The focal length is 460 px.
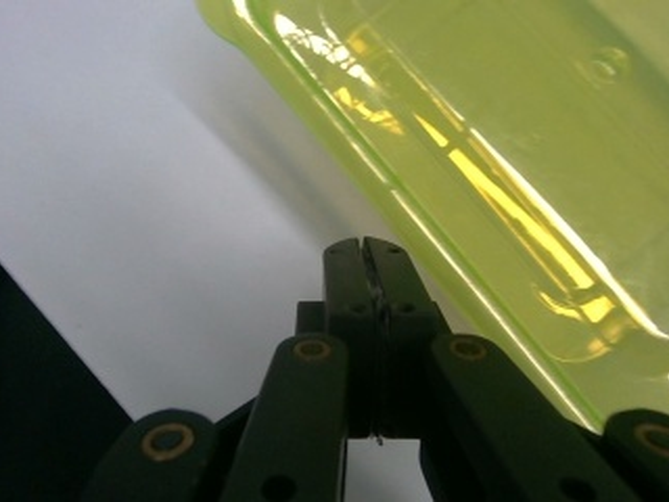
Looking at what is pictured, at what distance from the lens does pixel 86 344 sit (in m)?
0.149

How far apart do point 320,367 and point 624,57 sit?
0.142 meters

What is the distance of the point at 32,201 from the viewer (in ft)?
0.506

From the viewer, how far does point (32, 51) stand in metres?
0.158

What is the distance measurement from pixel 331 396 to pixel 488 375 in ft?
0.076

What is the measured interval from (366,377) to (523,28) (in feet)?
0.416

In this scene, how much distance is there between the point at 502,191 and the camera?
14.3 cm

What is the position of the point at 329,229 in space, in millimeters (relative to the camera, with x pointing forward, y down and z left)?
(146, -7, 2)

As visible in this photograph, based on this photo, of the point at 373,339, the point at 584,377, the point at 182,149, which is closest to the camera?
the point at 373,339

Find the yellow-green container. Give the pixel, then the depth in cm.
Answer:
(552, 176), 14.2 cm

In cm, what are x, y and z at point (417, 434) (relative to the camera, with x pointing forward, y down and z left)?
(7.9, 3.2, -1.4)

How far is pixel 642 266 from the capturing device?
13.8cm

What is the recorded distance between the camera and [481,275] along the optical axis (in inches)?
5.40

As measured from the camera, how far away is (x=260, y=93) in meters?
0.151

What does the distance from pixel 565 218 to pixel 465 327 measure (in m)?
0.046

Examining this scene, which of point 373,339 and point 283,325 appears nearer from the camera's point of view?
point 373,339

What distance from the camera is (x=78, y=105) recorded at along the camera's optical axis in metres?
0.155
